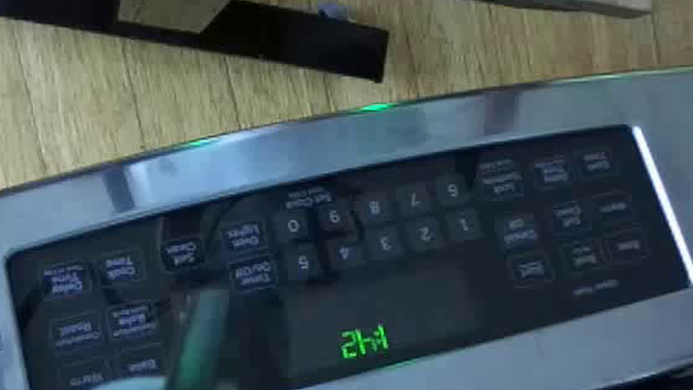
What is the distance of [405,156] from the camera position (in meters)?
0.393

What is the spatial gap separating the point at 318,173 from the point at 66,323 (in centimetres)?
11.9

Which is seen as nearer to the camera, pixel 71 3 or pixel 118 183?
pixel 118 183

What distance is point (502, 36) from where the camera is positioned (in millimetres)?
1422

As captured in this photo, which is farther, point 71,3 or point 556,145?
point 71,3

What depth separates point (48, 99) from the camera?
119.9 cm

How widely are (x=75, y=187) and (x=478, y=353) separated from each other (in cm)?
18.3

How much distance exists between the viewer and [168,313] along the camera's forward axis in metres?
0.358

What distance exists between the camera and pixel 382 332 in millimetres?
380

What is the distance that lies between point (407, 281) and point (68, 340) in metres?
0.142

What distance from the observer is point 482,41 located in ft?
4.634

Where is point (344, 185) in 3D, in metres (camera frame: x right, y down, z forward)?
(-0.001, -0.004, 0.385)

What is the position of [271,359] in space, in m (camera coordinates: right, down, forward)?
(-0.031, 0.068, 0.367)

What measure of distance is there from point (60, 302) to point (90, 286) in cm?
1.3

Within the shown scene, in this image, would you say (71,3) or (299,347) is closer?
(299,347)

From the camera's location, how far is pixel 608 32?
1.473 metres

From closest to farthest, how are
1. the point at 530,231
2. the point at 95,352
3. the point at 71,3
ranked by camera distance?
the point at 95,352, the point at 530,231, the point at 71,3

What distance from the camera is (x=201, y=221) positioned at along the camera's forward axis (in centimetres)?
36.7

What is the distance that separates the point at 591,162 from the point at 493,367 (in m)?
0.105

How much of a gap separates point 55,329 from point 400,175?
6.18 inches

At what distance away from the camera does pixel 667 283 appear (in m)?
0.415

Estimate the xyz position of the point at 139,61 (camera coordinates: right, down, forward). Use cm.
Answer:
(-28.6, -18.2, 123.4)

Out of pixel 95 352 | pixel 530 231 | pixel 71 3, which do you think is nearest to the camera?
pixel 95 352
